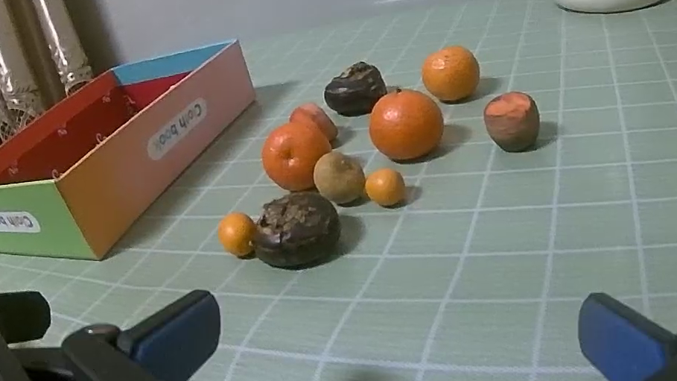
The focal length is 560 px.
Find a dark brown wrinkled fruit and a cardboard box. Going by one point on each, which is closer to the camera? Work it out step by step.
Dark brown wrinkled fruit: at (296, 226), depth: about 24.2 cm
Cardboard box: at (77, 175), depth: about 28.3 cm
Compare the depths: 24.2 < 28.3
Closer to the camera: dark brown wrinkled fruit
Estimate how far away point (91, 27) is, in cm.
83.3
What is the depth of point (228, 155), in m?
0.39
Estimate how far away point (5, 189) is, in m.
0.28
